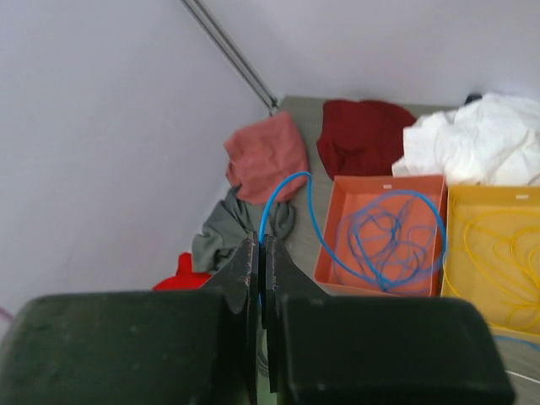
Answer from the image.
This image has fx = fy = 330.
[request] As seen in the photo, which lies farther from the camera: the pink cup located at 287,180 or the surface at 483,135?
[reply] There isn't a pink cup in this view.
[request] Need depth of the surface at 28,29 from the camera. Roughly is fine.
[reply] Roughly 53 cm from the viewpoint.
[request] Between the surface at 446,283 and the surface at 265,257, how far is it? Roughly is fine.
[reply] My estimate is 44 cm.
[request] Locate an orange tray and estimate the distance from the camera (centimeters).
[reply] 363,180, 59 cm
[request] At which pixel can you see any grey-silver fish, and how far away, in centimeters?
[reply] I can't tell, because I don't see any grey-silver fish.
